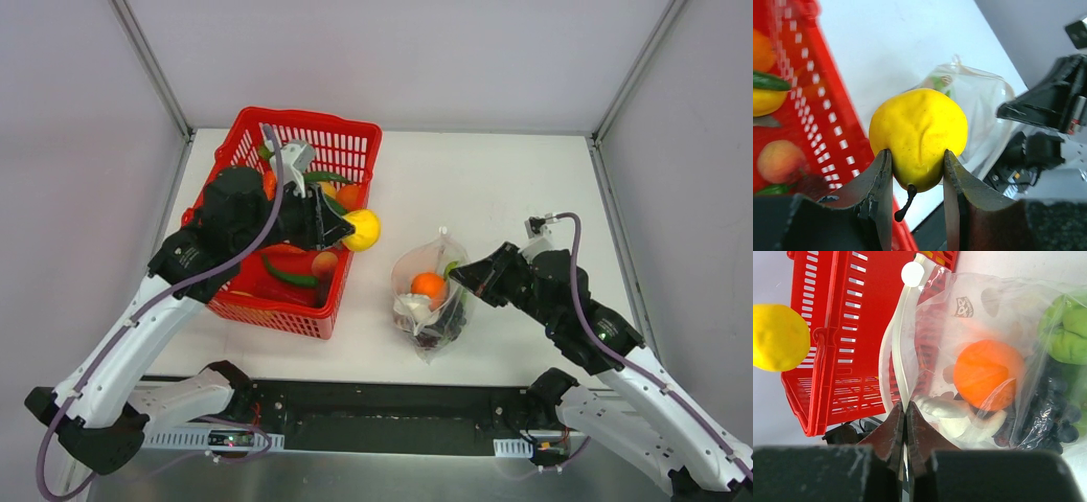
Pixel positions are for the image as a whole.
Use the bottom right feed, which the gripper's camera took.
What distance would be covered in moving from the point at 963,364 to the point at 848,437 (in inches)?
16.79

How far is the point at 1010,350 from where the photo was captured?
0.839ft

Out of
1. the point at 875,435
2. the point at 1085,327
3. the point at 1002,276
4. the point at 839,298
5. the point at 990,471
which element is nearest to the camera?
the point at 990,471

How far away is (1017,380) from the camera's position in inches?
9.59

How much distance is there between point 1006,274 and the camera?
349 mm

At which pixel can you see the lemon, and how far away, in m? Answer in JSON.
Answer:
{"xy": [770, 337], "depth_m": 0.207}

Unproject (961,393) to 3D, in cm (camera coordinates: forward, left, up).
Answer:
(23.4, -4.2, -1.7)

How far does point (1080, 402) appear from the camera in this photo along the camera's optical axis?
238mm

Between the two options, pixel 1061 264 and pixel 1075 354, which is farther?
pixel 1061 264

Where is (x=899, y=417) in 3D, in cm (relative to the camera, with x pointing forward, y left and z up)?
(11.1, 1.0, -2.0)

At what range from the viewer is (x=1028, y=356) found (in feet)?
0.830

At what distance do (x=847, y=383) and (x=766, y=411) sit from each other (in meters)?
0.602

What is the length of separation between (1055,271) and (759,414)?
0.881m

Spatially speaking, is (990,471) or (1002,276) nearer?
(990,471)

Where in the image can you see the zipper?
(897,350)

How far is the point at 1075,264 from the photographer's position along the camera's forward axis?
282 mm

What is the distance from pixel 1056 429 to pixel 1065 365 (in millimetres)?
65

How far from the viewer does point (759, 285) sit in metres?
0.624

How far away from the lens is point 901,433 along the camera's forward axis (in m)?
0.091

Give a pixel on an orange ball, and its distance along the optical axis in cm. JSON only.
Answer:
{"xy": [988, 374], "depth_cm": 23.7}
